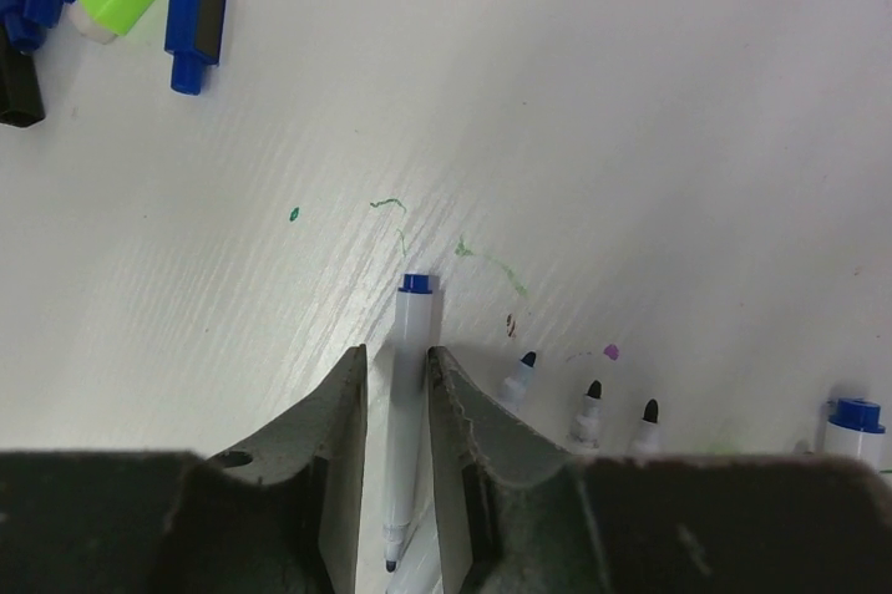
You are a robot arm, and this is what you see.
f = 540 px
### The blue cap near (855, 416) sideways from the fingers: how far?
4.0 in right

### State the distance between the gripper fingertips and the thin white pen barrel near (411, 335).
0.3 in

